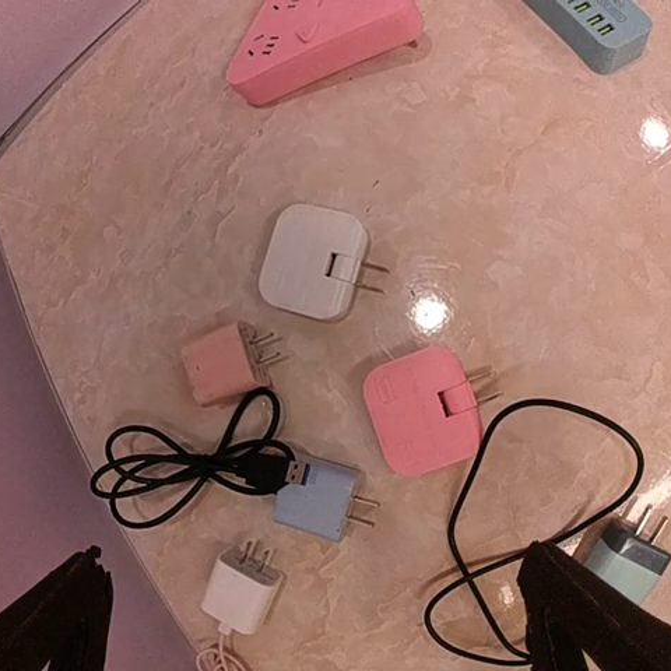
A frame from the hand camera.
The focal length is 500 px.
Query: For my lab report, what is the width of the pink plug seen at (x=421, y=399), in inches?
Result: That'd be about 2.3 inches.
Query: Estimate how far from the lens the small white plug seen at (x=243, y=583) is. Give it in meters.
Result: It's 0.279 meters away.
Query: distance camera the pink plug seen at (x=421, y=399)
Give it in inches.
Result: Its depth is about 10.4 inches.
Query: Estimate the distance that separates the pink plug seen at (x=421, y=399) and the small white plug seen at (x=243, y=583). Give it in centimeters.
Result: Around 15.7 centimeters, point to point.
